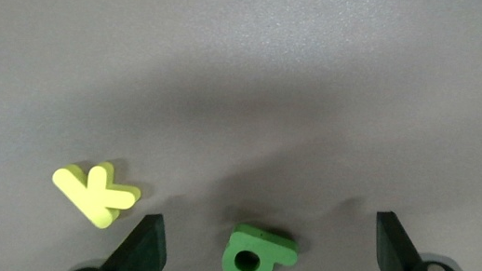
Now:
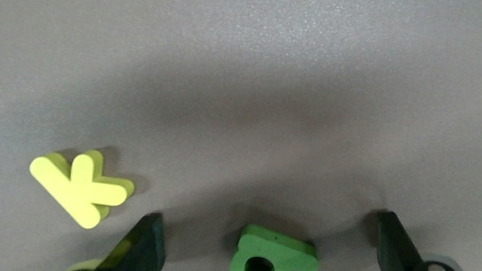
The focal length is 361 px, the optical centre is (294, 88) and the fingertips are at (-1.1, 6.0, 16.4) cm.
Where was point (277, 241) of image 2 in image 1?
[262, 237]
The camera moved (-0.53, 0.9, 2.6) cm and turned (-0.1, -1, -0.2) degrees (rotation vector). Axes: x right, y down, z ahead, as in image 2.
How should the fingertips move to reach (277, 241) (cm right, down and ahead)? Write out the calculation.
Match in image 1: (262, 237)
Lens distortion: small
Corrected for the turn = (262, 237) rotated by (0.1, 1, 0.2) degrees = (268, 236)
Disparity in x = 268 − 277 = -9 px, too small to triangulate
Depth by eye ≈ 13.9 cm
Right of the camera = (x − centre x) × depth / focal length = (277 − 294) × 13.9 / 361 = -0.7 cm
Down from the camera = (y − centre y) × depth / focal length = (241 − 88) × 13.9 / 361 = 5.9 cm
Offset = (right, down, depth) − fingertips = (-0.7, 5.9, 13.9) − (-1.1, 6.0, 16.4) = (0.4, -0.1, -2.5) cm
Between the fingers? yes
